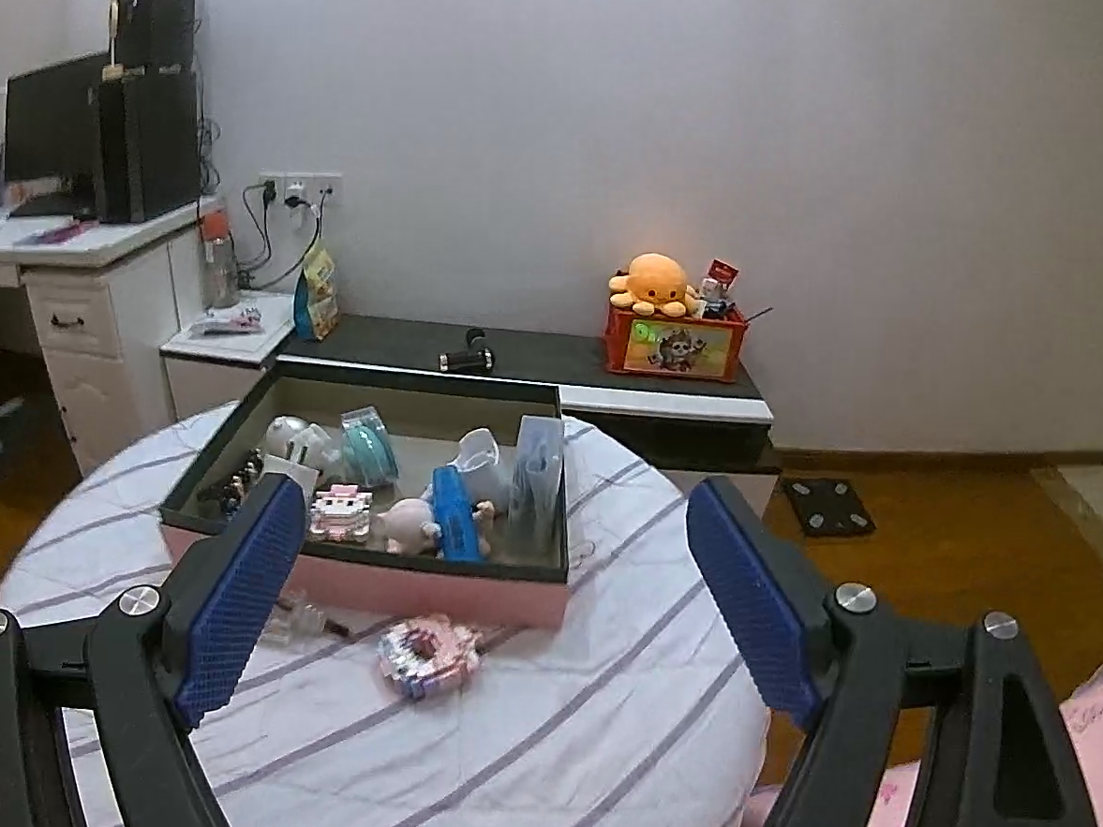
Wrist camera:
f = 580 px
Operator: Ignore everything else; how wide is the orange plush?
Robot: approx. 0.185 metres
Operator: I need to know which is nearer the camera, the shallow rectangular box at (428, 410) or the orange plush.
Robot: the shallow rectangular box
